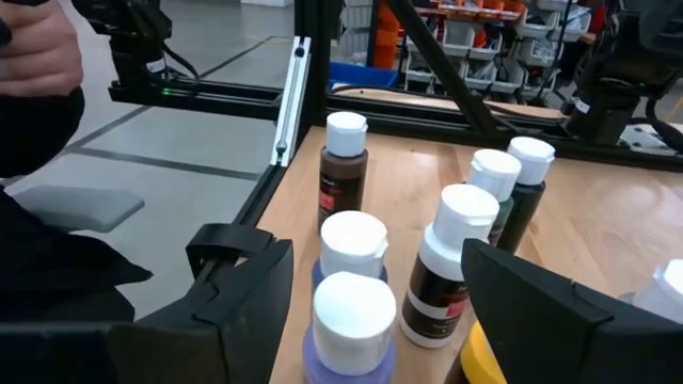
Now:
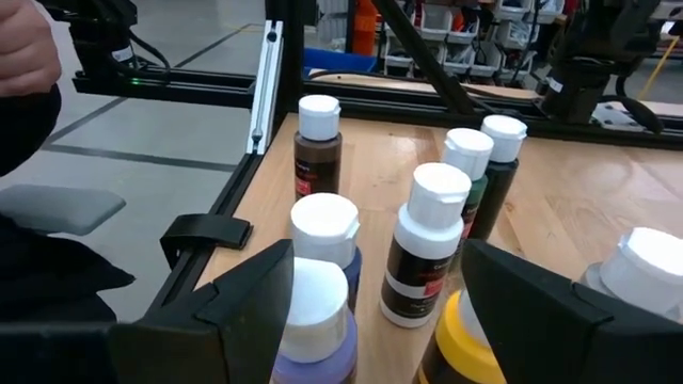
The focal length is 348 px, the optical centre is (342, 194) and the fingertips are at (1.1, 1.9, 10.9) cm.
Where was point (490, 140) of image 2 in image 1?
[517, 162]
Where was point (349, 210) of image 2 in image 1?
[378, 230]
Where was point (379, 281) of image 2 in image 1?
[401, 299]
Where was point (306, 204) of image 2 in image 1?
[336, 221]
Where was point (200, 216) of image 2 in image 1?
[224, 225]
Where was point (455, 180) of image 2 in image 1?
[483, 203]
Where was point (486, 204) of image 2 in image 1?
[510, 226]
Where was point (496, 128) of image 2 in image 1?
[524, 150]
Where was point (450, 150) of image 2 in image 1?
[477, 172]
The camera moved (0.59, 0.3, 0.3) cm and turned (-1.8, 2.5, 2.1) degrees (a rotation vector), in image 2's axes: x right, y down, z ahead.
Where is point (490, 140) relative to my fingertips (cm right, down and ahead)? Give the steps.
Match in image 1: (517, 162)
Lens distortion: small
With the camera's turn undone = (517, 162) rotated by (1.8, -2.5, -2.1) degrees = (498, 146)
Disparity in x = 498 - 490 = 8 px, too small to triangulate
Depth by eye ≈ 19.8 cm
Right of the camera = (x - centre x) * depth / focal length = (490 - 342) * 19.8 / 348 = 8.4 cm
Down from the camera = (y - centre y) * depth / focal length = (140 - 194) * 19.8 / 348 = -3.1 cm
From the fingertips = (right, down, depth) - fingertips = (8.4, -3.1, 19.8) - (1.1, 1.9, 10.9) = (7.3, -5.0, 8.9) cm
Between the fingers? no
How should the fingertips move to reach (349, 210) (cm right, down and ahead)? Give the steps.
Match in image 1: (378, 230)
Lens distortion: small
With the camera's turn undone = (378, 230) rotated by (1.8, -2.5, -2.1) degrees = (364, 218)
Disparity in x = 364 - 349 = 15 px
Pixels from centre = 364 - 342 = 22 px
Depth = (focal length * move right - pixels from centre * move ahead) / disparity = (348 * 0.59 - 22 * 0.3) / 15 = (205.32 - 6.6) / 15 = 198.72 / 15 = 13.2 cm
Right of the camera = (x - centre x) * depth / focal length = (349 - 342) * 13.2 / 348 = 0.3 cm
Down from the camera = (y - centre y) * depth / focal length = (210 - 194) * 13.2 / 348 = 0.6 cm
From the fingertips = (right, down, depth) - fingertips = (0.3, 0.6, 13.2) - (1.1, 1.9, 10.9) = (-0.8, -1.3, 2.3) cm
Between the fingers? no
